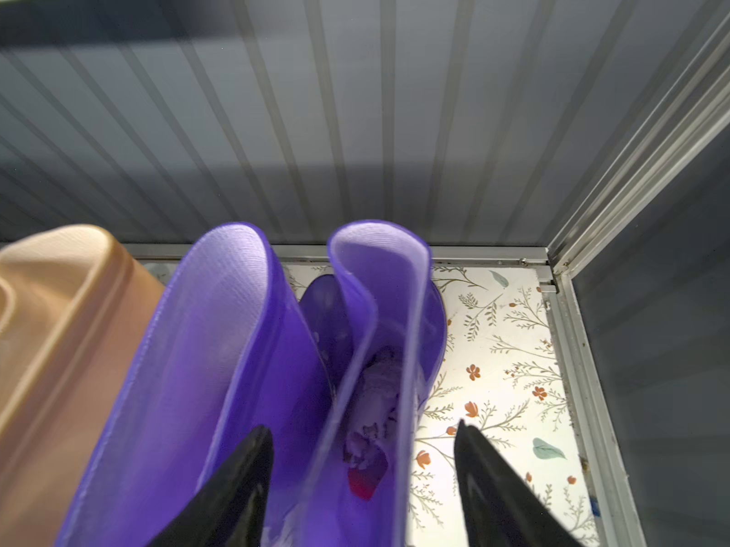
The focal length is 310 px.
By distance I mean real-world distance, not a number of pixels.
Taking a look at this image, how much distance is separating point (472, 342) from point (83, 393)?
359 millimetres

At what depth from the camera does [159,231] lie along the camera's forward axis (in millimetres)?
491

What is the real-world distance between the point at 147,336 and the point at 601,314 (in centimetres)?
47.7

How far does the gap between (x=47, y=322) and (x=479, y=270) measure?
42.0cm

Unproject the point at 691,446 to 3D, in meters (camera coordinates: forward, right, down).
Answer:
(0.271, 0.288, 0.142)

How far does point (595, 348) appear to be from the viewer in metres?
0.40

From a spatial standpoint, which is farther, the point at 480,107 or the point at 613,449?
the point at 613,449

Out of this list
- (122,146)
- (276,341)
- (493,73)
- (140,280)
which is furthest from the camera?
(122,146)

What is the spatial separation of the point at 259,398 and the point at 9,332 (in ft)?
0.39

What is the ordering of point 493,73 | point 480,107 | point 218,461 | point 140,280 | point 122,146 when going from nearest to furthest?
point 218,461, point 140,280, point 493,73, point 480,107, point 122,146

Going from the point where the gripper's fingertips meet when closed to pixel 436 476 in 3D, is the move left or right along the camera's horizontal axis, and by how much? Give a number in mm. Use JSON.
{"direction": "right", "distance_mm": 74}

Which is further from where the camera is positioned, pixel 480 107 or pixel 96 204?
pixel 96 204

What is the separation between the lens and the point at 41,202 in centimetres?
45.1

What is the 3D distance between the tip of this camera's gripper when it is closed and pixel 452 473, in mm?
287

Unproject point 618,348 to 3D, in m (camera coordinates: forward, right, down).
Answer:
(0.360, 0.299, 0.082)

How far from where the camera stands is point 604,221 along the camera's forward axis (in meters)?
0.36

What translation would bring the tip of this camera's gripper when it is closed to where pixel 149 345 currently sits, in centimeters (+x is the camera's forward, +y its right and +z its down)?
(2.7, -8.6, -2.2)

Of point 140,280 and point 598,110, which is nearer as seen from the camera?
point 140,280

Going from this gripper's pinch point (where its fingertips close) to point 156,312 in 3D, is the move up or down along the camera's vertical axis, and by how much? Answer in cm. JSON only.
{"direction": "up", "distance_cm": 3.4}

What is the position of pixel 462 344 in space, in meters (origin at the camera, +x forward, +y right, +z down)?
(0.384, 0.122, 0.082)

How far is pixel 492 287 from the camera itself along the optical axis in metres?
0.41

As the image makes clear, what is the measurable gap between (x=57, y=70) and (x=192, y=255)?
0.30 m

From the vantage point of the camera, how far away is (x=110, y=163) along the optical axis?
37.5 centimetres

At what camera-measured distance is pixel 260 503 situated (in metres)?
0.09

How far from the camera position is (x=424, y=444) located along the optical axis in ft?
1.11

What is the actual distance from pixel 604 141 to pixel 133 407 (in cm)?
41.0

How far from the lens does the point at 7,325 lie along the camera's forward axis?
0.14 m
